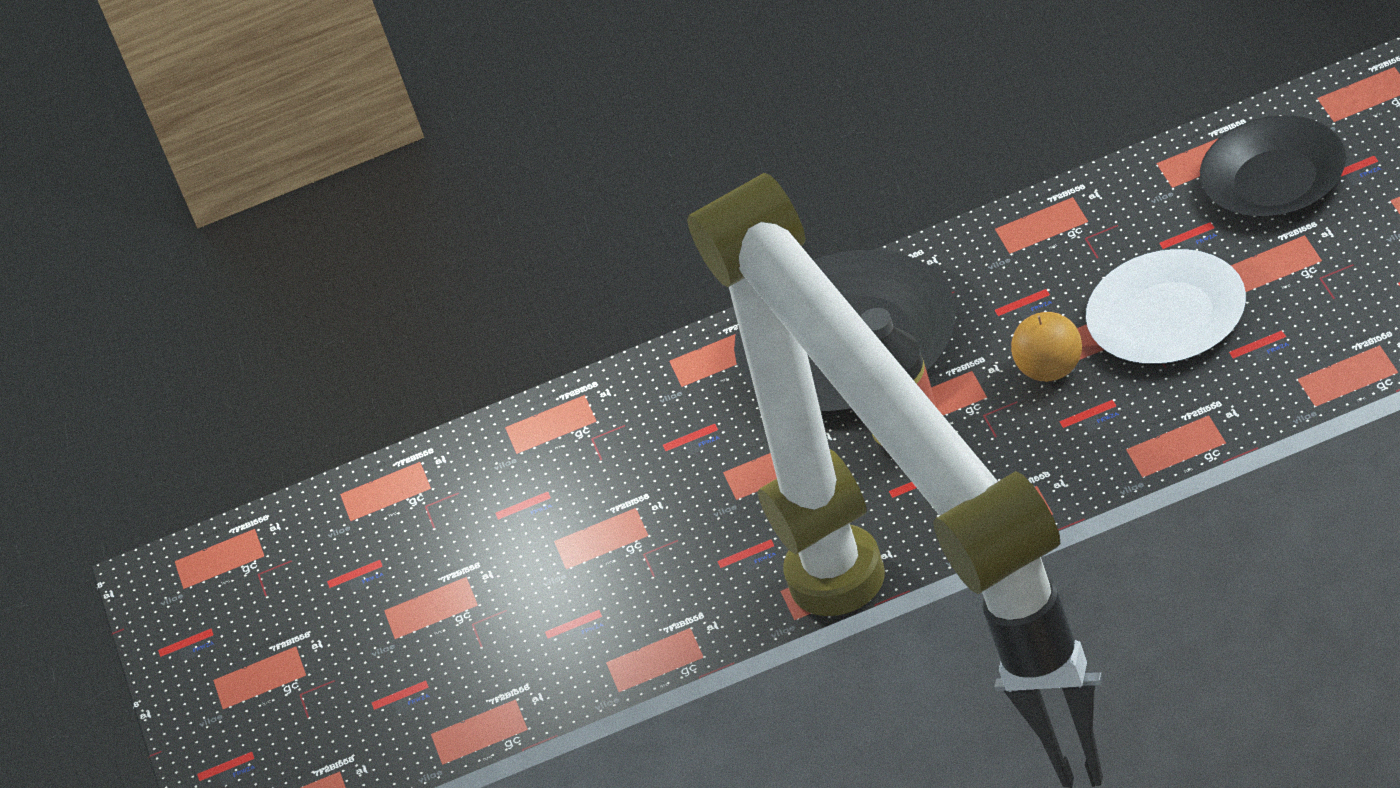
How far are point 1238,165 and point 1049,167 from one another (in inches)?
52.87

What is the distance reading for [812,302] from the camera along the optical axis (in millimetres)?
3517

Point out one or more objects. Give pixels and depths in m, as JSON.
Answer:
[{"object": "plate", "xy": [1272, 165], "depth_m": 4.243}]

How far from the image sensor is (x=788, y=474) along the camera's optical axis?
12.614 feet

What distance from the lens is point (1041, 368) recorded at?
4076mm

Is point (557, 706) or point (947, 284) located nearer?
point (557, 706)

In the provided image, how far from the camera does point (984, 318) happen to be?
4.19 metres

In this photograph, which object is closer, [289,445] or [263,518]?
[263,518]

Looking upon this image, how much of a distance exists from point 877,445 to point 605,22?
203.6cm

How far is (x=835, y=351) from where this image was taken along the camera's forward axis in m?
3.49

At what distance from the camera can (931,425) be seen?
3.42 meters

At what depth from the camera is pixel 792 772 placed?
12.083 feet

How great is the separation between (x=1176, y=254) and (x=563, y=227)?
5.567ft

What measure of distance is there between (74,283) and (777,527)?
7.225 feet

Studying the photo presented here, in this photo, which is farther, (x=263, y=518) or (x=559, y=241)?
(x=559, y=241)

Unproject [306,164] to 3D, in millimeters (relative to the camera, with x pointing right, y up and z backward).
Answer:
(-542, 316, -5901)

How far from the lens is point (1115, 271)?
4174mm

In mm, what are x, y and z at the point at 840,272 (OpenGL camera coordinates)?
(140, 121, -4269)
